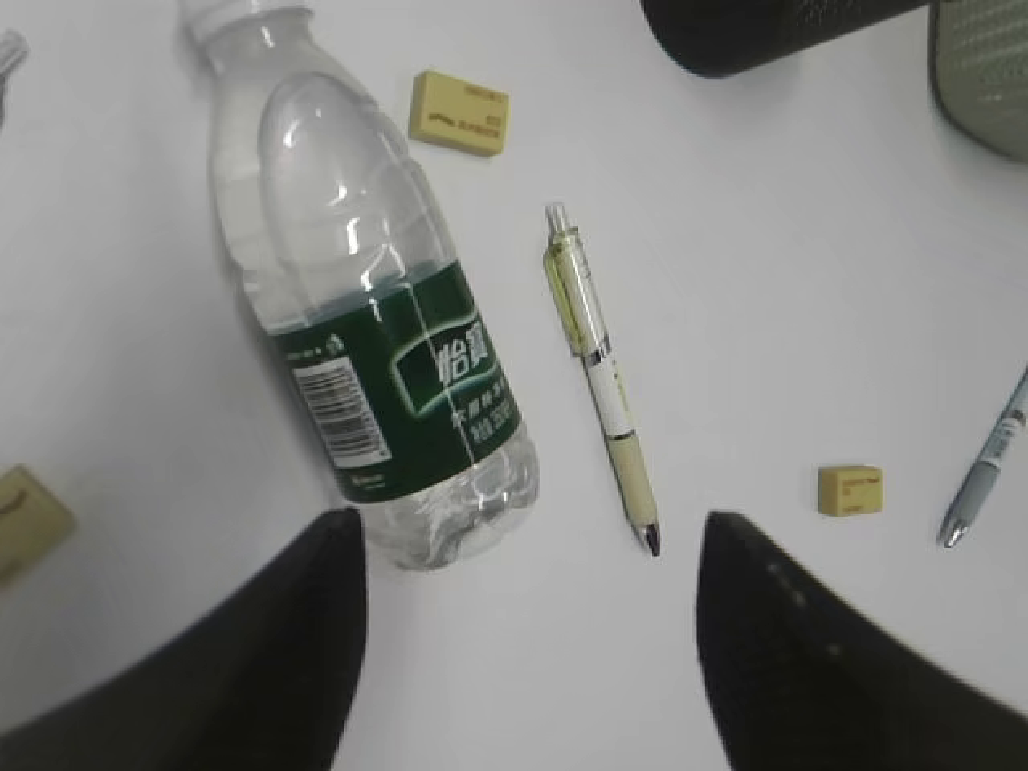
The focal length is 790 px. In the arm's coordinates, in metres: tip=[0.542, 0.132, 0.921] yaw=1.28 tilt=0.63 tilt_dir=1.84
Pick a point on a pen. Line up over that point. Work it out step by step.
Pen: pixel (569, 272)
Going straight down, the gripper lands at: (277, 435)
Gap right in the picture ~ 0.105 m
Gap up in the picture ~ 0.054 m
Picture right, in the arm's axes = (cos(yaw), sin(yaw)) = (cos(1.28), sin(1.28)) = (0.287, 0.958)
Picture up, in the arm's axes = (-sin(yaw), cos(yaw)) = (-0.958, 0.287)
Move = gap right * picture right + gap up * picture up = 0.105 * (0.287, 0.958) + 0.054 * (-0.958, 0.287) = (-0.022, 0.116) m
New position = tip + move = (0.542, 0.132) + (-0.022, 0.116) = (0.520, 0.248) m
Length of the move = sqrt((-0.022)**2 + 0.116**2) = 0.118 m
Lined up before the move (within 0.02 m)? 0.118 >= 0.02, so no
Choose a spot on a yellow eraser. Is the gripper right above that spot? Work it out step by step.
Yellow eraser: pixel (455, 113)
Going straight down, the gripper lands at: (277, 435)
Gap right in the picture ~ 0.056 m
Gap up in the picture ~ 0.105 m
Picture right, in the arm's axes = (cos(yaw), sin(yaw)) = (cos(1.28), sin(1.28)) = (0.287, 0.958)
Picture up, in the arm's axes = (-sin(yaw), cos(yaw)) = (-0.958, 0.287)
Move = gap right * picture right + gap up * picture up = 0.056 * (0.287, 0.958) + 0.105 * (-0.958, 0.287) = (-0.085, 0.084) m
New position = tip + move = (0.542, 0.132) + (-0.085, 0.084) = (0.457, 0.216) m
Length of the move = sqrt((-0.085)**2 + 0.084**2) = 0.120 m
Lined up (within 0.02 m)? 0.120 >= 0.02, so no
